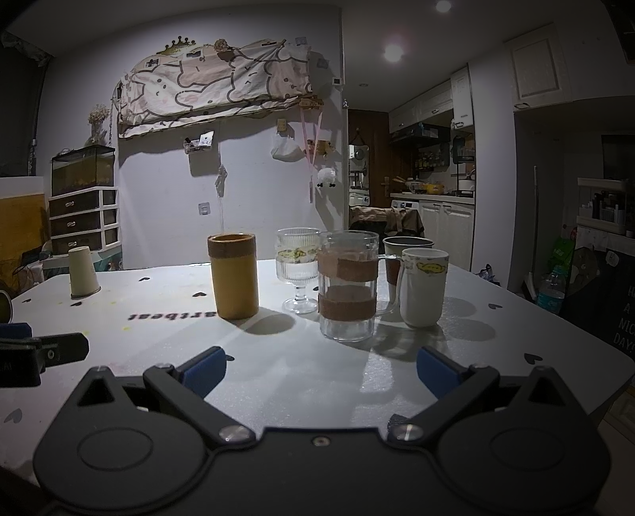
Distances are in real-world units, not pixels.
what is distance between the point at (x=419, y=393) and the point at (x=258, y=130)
49.3 inches
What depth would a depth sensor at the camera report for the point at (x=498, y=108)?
53.8 inches
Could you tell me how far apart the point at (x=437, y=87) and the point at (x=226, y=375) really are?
106.6 inches
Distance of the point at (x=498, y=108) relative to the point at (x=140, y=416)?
79.5 inches
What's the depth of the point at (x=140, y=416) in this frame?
2.1 inches
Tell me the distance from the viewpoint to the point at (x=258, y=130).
46.2 inches
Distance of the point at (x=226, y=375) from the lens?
11.0 inches
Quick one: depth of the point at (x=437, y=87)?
80.6 inches
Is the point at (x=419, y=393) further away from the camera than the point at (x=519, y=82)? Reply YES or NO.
NO
